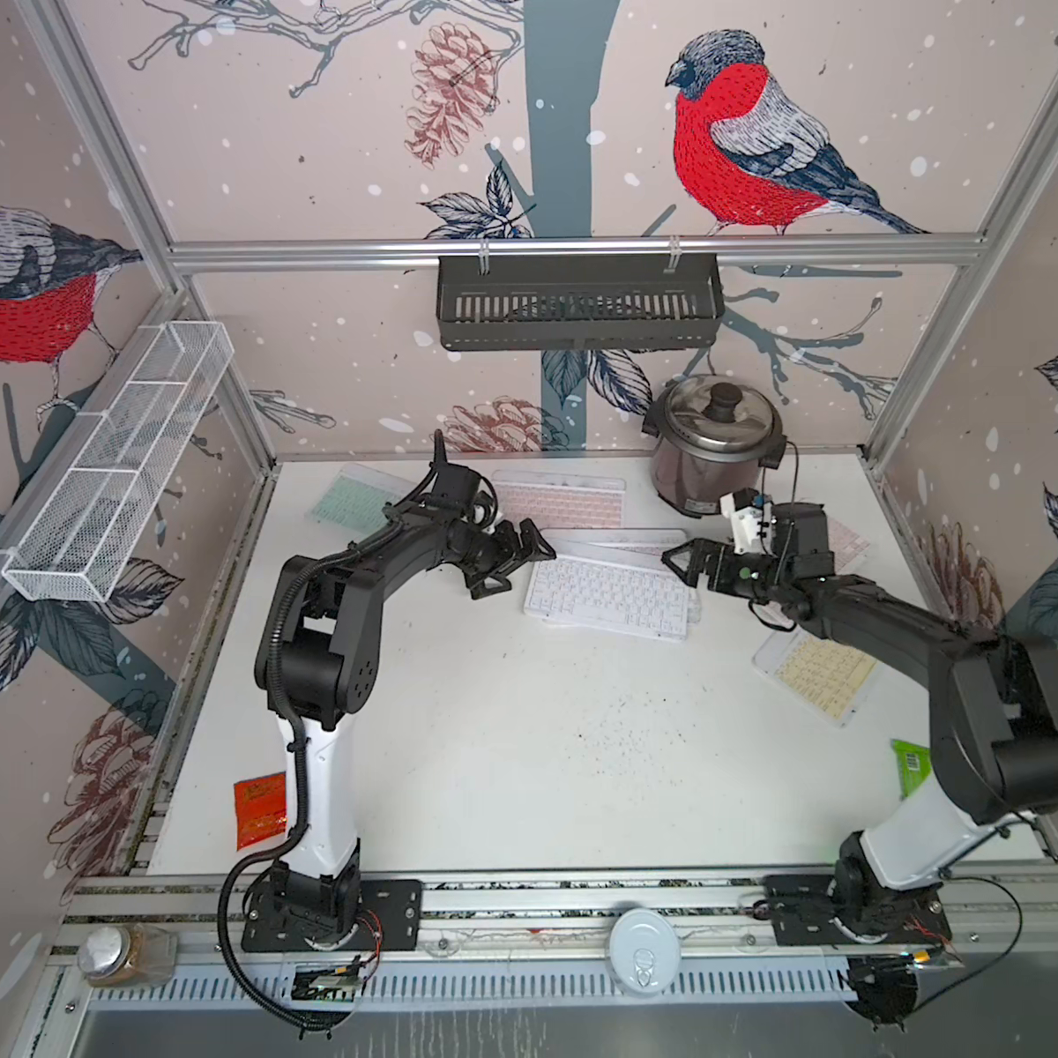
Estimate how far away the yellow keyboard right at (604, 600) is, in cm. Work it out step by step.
Real size ≈ 24.9 cm
Opposite edges: (524, 596), (684, 605)
Apparent size = √((684 - 524)² + (605 - 596)²) = 160 px
Focal length ≈ 640 px
Distance = focal length · real size / apparent size = 640 · 24.9 / 160 = 99.6 cm
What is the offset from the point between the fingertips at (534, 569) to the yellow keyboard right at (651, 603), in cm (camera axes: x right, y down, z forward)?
18.2, 5.5, 1.0
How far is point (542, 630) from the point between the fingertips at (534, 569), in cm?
9.9
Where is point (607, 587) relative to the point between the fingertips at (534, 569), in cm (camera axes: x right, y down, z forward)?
11.5, 3.1, 1.6
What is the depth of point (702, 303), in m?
0.948
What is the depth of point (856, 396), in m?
1.185
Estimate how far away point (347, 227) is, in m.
0.941
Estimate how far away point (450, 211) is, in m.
0.931
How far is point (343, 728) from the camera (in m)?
0.578
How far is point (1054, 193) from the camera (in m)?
0.856
